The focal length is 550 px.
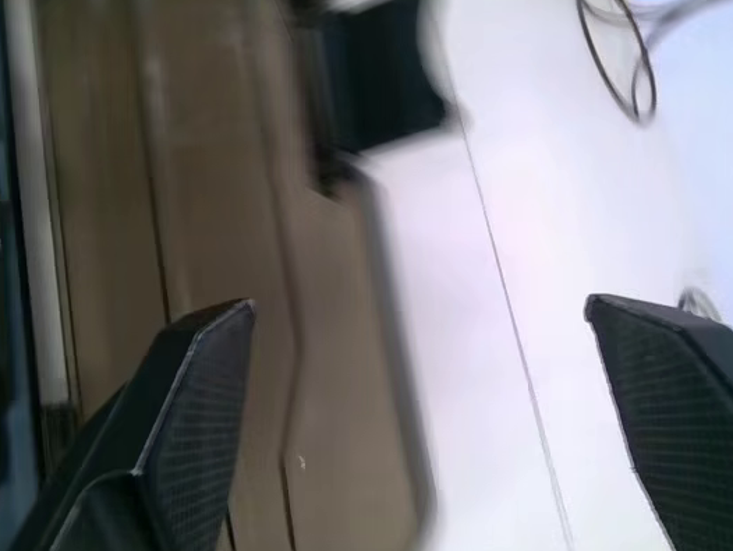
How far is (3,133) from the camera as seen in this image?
0.141 meters

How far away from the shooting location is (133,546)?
0.198ft

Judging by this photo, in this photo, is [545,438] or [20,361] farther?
[545,438]

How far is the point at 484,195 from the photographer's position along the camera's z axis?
1.127 feet

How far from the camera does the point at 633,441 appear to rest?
90 mm

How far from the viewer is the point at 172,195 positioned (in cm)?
15.9

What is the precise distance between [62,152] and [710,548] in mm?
172

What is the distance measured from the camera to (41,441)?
131 millimetres

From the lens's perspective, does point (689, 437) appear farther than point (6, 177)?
No

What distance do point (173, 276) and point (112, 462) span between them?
104 millimetres

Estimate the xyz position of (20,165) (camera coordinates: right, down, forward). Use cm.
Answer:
(-9.5, -3.0, 14.6)

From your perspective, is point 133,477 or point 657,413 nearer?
point 133,477

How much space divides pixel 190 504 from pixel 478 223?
28.3 cm

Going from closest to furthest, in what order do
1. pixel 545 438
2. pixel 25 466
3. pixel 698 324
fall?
pixel 698 324, pixel 25 466, pixel 545 438

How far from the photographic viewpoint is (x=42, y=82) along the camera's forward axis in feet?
0.511

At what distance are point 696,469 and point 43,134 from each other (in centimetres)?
17.0

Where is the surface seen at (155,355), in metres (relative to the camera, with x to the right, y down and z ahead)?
(-0.028, 0.011, 0.073)

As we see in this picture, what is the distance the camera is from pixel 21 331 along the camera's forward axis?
0.133m

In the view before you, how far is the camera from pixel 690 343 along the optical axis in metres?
0.073

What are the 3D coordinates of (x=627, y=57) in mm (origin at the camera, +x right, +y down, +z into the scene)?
(249, -208, 536)

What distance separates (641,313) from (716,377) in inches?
0.74

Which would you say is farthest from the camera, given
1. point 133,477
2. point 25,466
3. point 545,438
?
point 545,438
